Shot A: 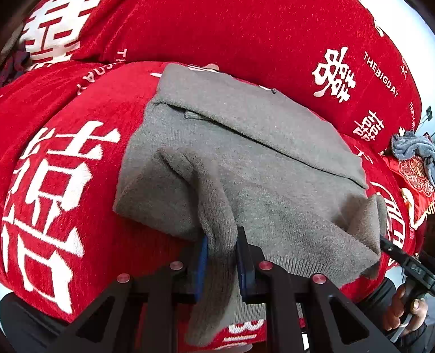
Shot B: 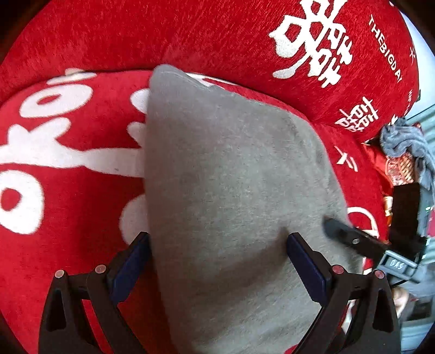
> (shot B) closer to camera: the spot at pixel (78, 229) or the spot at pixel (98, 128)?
Should be the spot at pixel (78, 229).
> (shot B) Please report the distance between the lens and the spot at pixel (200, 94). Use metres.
Somewhere near 0.152 metres.
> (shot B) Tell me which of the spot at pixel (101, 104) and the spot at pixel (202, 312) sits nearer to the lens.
That would be the spot at pixel (202, 312).
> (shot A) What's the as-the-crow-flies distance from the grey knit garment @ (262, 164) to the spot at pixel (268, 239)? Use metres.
Straight line: 0.095 metres.
